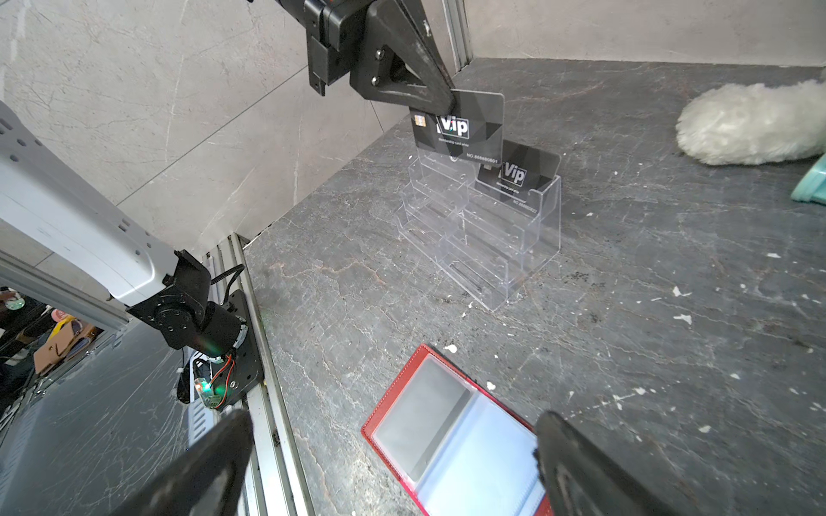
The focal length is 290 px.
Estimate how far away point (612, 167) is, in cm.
35.9
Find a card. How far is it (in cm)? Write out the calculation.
Position in the image: (463, 135)
Edges: (454, 157), (459, 90)
Apparent size = √((459 − 454)² + (157 − 90)²) = 67 px
Real size ≈ 5.1 cm
Depth = focal length × real size ÷ apparent size = 290 × 5.1 ÷ 67 = 22.1 cm
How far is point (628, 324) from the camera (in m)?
0.256
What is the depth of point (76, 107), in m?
0.474
